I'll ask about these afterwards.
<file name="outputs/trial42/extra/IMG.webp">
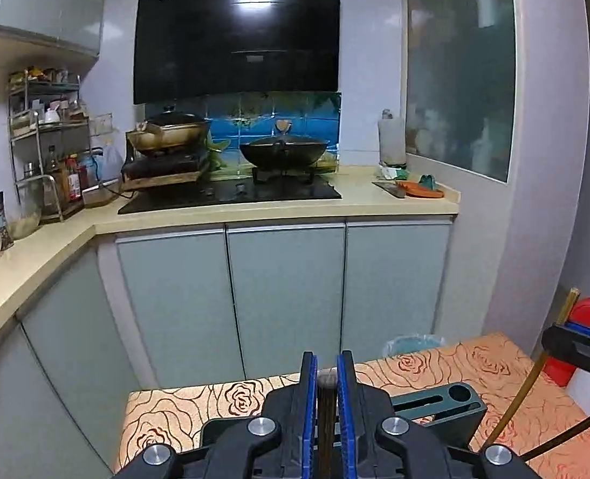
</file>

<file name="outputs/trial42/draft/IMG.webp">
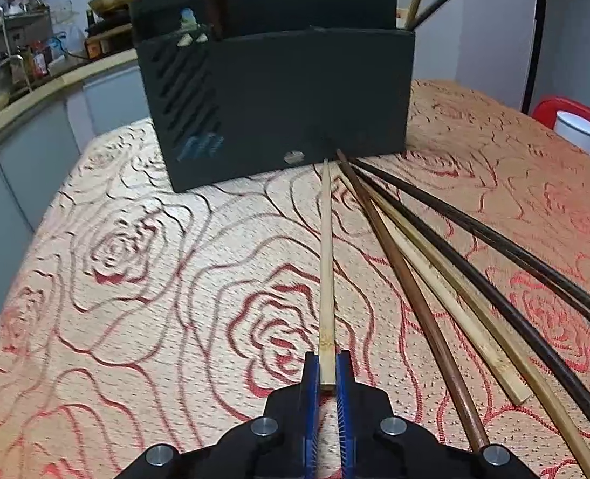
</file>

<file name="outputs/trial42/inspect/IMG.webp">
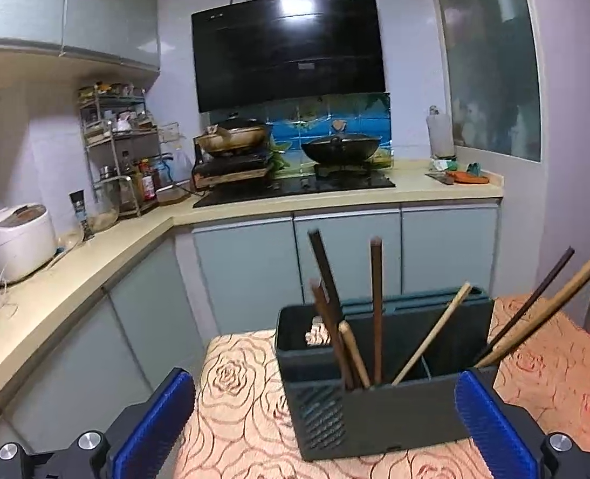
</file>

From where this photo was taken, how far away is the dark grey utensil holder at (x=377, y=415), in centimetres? 27.6 cm.
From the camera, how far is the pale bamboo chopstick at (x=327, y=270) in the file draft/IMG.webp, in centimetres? 17.9 cm.
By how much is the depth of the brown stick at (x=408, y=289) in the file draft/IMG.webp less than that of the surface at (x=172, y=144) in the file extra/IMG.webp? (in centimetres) 90.2 cm.
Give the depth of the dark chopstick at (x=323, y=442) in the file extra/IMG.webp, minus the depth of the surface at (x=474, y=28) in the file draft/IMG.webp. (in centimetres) -61.5 cm.
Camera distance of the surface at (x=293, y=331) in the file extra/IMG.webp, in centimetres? 113.4 cm.
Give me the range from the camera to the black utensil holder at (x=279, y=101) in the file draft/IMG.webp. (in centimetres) 23.4 cm.
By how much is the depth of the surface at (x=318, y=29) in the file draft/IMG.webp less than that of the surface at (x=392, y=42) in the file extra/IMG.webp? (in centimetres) 111.4 cm.
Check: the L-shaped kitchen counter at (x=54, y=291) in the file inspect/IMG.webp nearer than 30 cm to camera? Nope.
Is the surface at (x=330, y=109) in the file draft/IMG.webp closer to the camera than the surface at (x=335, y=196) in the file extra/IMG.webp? Yep.
